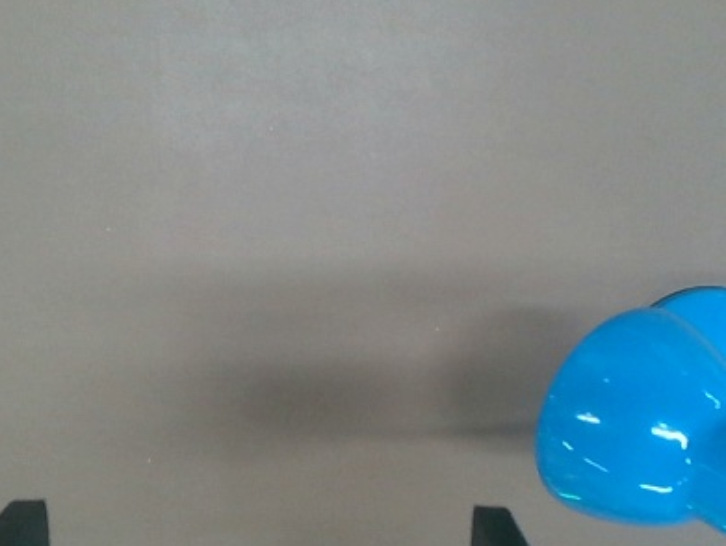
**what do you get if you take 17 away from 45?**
45 minus 17 is 28.

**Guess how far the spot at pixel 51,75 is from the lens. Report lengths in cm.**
52.3

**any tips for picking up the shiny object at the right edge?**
grip it gently and firmly, since the smooth curved surface could slip.

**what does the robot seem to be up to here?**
maybe approaching a blue object

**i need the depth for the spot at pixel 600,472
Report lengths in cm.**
35.0

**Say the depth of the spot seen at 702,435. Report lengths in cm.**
33.4

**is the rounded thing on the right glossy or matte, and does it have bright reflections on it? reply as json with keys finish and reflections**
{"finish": "glossy", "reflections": true}

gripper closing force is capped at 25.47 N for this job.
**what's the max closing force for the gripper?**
25.47 N

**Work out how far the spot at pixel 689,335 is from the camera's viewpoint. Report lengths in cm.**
37.6

